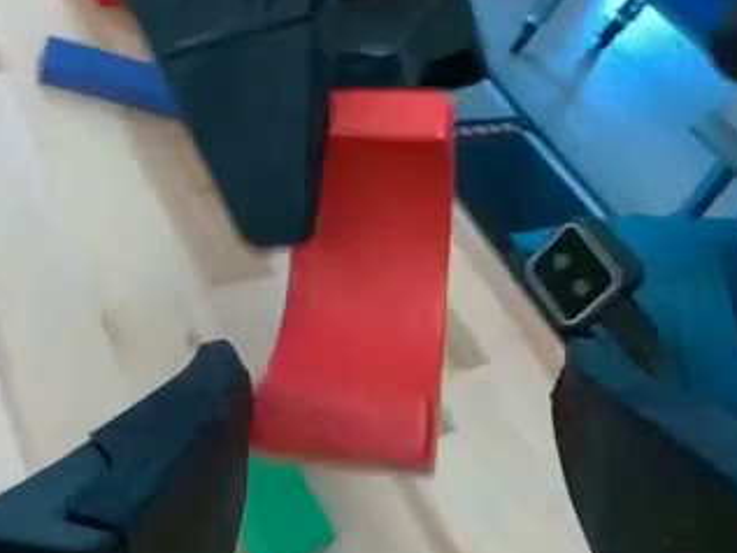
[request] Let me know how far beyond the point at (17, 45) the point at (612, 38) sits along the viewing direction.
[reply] Roughly 251.9 centimetres.
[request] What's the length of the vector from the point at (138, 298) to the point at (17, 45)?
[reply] Roughly 17.2 centimetres.
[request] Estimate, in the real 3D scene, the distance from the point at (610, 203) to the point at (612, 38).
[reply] Roughly 105.6 centimetres.
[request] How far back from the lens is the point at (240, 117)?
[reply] Roughly 12.0 centimetres.
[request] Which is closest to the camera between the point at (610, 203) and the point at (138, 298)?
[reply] The point at (138, 298).
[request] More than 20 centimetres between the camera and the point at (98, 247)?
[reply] Yes.
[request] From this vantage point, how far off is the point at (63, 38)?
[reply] Roughly 40.3 centimetres.
